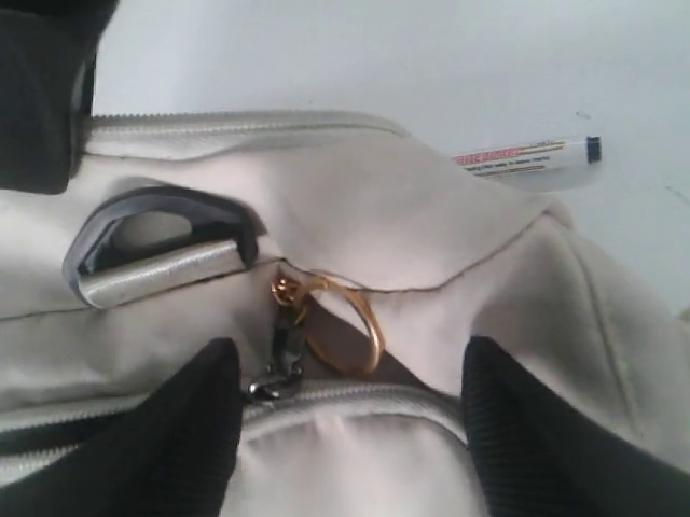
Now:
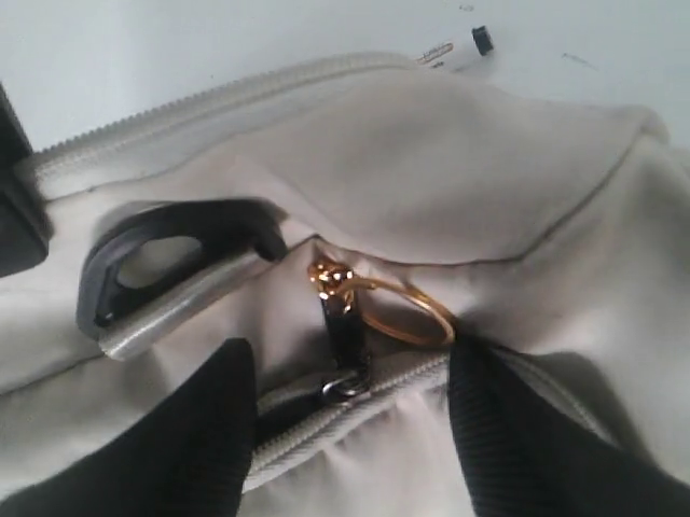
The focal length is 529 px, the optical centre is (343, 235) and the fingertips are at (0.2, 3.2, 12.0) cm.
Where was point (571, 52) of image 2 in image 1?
[676, 187]
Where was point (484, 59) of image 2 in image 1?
[590, 167]
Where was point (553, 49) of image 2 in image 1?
[657, 178]
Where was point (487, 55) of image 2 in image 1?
[594, 164]
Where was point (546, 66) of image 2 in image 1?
[646, 191]
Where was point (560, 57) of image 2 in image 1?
[663, 188]
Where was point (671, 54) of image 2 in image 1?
out of view
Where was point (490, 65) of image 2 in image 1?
[593, 174]
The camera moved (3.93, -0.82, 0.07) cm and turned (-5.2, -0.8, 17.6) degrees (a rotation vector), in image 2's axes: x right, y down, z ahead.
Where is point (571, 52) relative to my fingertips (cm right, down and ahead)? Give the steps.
Same point in image 1: (676, 187)
Lens distortion: small
Without the rotation = (676, 187) rotated by (5.2, 0.8, -17.6) degrees = (655, 35)
Disparity in x = 655 - 571 = 84 px
Pixels from centre = 655 - 343 = 312 px
Depth = (focal length · move right - pixels from centre · move ahead) / disparity = (529 · 3.93 - 312 · 0.07) / 84 = (2078.97 - 21.84) / 84 = 2057.13 / 84 = 24.5 cm
Right of the camera ≈ 10.4 cm
Down from the camera ≈ -8.4 cm
From the fingertips = (right, down, depth) - fingertips = (10.4, -8.4, 24.5) - (0.2, 3.2, 12.0) = (10.2, -11.6, 12.5) cm
Would closing now pinch that exact spot? no
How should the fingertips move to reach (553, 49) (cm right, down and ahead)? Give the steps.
Same point in image 1: (657, 178)
Lens distortion: small
Without the rotation = (657, 178) rotated by (5.2, 0.8, -17.6) degrees = (634, 32)
Disparity in x = 634 - 553 = 81 px
Pixels from centre = 634 - 343 = 291 px
Depth = (focal length · move right - pixels from centre · move ahead) / disparity = (529 · 3.93 - 291 · 0.07) / 81 = (2078.97 - 20.37) / 81 = 2058.6 / 81 = 25.4 cm
Right of the camera ≈ 10.0 cm
Down from the camera ≈ -8.8 cm
From the fingertips = (right, down, depth) - fingertips = (10.0, -8.8, 25.4) - (0.2, 3.2, 12.0) = (9.8, -12.0, 13.4) cm
Would closing now pinch that exact spot? no
